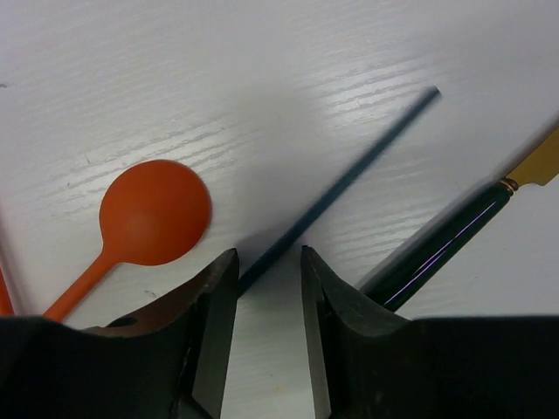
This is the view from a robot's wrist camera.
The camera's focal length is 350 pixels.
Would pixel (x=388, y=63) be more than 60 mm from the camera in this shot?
yes
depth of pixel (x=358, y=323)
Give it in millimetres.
Close to 70 mm.
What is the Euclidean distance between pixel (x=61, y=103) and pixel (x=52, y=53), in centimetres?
Just about 1.9 cm.
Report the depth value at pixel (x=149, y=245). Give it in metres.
Looks like 0.142 m.
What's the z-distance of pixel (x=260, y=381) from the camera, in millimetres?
About 167 mm.
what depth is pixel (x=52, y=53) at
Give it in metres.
The depth is 0.136 m.
